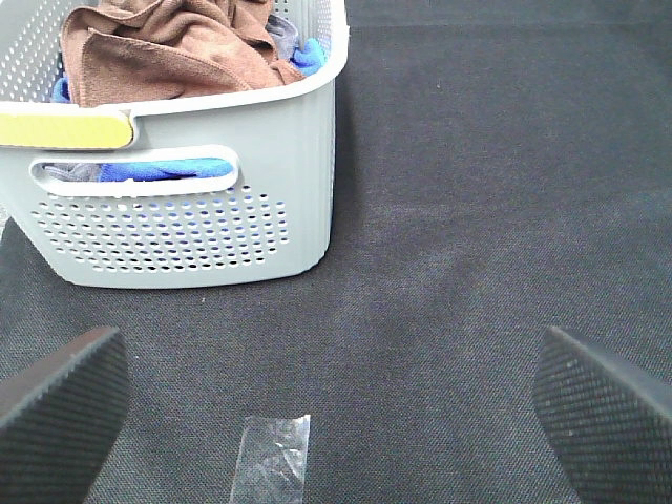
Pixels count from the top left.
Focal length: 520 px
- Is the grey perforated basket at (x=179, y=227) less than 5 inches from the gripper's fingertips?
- No.
